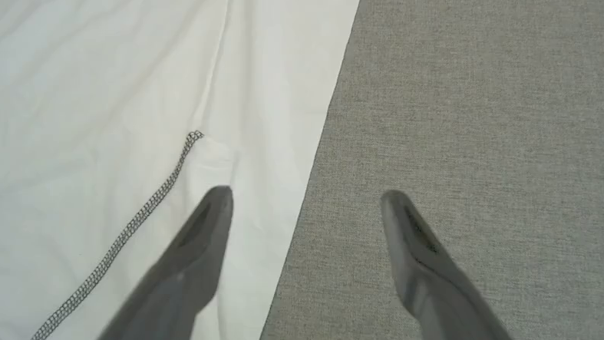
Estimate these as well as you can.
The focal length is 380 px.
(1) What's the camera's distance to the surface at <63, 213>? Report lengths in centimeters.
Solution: 23.6
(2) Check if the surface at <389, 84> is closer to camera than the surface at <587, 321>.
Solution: Nope.
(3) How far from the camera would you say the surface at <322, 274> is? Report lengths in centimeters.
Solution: 20.7
